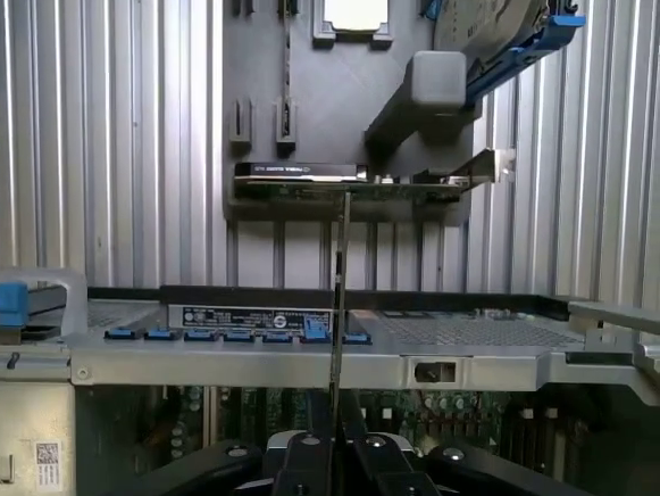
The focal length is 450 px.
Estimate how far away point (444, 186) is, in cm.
29.4
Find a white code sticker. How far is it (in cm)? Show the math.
Position in the image: (48, 454)
Opposite edges: (48, 441), (48, 492)
Apparent span = 492 - 441 = 51 px
Physical span ~ 2.5 cm
Depth = focal length * physical span / apparent span = 450 * 2.5 / 51 = 22.1 cm
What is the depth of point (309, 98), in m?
0.363
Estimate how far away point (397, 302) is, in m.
0.367
